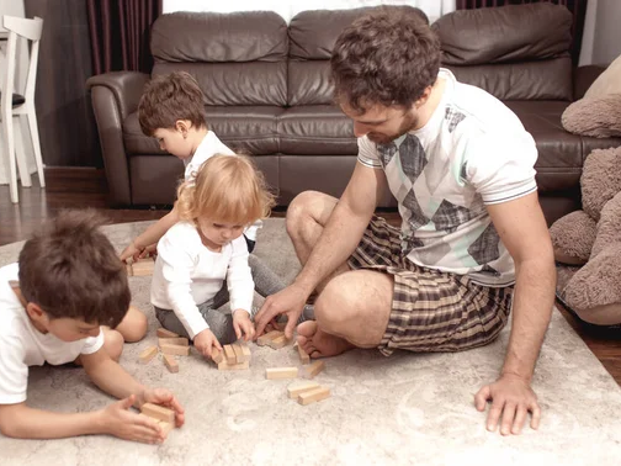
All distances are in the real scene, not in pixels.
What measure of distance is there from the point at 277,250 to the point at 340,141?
2.69 ft

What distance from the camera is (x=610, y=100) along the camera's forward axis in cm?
319

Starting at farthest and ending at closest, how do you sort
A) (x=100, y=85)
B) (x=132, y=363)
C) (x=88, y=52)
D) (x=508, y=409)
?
1. (x=88, y=52)
2. (x=100, y=85)
3. (x=132, y=363)
4. (x=508, y=409)

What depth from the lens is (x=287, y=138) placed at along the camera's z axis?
3612 mm

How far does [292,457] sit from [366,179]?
82 cm

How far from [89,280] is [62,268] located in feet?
0.19

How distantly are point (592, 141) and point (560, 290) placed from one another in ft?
2.98

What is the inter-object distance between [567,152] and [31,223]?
2.53m

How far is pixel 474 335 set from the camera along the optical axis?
80.5 inches

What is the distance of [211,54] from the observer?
4252 millimetres

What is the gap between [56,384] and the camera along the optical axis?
6.24 ft

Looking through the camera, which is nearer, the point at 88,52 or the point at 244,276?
the point at 244,276

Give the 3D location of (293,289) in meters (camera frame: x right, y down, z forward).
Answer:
(-0.05, 0.16, 2.06)

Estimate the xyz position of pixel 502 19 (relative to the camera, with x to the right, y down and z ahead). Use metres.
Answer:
(1.08, -1.21, 4.14)

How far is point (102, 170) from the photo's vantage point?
15.7 ft

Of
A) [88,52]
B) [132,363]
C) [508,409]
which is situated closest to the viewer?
[508,409]

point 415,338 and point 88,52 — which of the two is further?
point 88,52

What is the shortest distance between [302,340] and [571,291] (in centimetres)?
87

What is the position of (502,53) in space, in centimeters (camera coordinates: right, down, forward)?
(108, -101, 413)

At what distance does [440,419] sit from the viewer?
1.76 meters

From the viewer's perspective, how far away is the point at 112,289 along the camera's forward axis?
1.45 metres

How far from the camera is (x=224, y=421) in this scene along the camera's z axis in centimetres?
174

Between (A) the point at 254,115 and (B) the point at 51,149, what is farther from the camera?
(B) the point at 51,149
